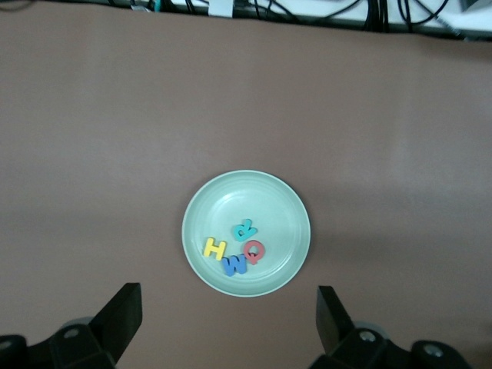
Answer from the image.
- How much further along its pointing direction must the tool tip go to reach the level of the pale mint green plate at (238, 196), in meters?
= 0.321
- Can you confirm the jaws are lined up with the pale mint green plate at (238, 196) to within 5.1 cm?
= Yes.
